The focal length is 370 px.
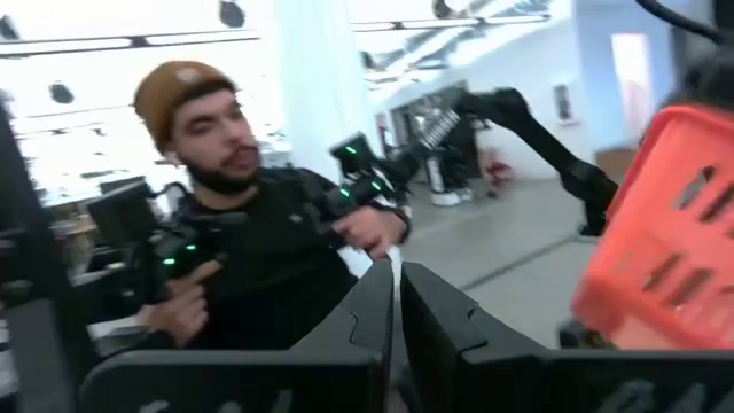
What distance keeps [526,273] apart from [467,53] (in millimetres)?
3458

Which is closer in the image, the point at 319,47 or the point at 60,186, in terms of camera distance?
the point at 319,47

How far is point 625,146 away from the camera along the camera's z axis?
4218mm

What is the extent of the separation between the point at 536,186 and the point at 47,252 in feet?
17.889

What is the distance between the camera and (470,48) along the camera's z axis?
4.869 meters

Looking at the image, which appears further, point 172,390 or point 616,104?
point 616,104

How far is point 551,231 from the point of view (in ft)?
10.585

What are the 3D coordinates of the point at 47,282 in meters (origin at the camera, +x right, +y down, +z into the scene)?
(-0.157, 0.036, 0.182)

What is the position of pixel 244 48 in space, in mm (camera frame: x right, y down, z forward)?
(-1221, -1656, 3794)

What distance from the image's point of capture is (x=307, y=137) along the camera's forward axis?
2810 millimetres

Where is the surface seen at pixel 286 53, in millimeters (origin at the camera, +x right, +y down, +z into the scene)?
(-572, -1153, 2723)

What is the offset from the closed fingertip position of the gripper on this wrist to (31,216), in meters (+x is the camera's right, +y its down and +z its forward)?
(-0.175, -0.016, 0.073)

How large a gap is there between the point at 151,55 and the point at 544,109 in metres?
4.517

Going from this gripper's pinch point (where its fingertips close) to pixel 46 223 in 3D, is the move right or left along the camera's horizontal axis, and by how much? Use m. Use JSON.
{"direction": "left", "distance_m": 0.172}

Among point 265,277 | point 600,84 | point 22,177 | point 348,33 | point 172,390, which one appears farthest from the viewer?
point 600,84

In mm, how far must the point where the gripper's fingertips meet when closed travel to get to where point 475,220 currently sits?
4173

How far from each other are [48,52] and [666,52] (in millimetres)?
6468

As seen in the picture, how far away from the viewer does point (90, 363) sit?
0.194 m

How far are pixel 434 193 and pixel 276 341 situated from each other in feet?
14.435

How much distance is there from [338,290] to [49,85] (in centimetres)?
403.9

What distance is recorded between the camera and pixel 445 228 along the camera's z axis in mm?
4065

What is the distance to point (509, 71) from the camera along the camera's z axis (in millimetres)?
4818

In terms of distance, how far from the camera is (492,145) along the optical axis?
16.486ft

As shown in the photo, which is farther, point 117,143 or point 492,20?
point 492,20

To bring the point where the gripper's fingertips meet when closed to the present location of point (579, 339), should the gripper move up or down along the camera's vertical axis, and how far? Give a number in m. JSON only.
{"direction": "down", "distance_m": 0.121}

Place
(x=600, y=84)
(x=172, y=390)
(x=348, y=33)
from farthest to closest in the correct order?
(x=600, y=84)
(x=348, y=33)
(x=172, y=390)

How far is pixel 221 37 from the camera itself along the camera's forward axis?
12.249 feet
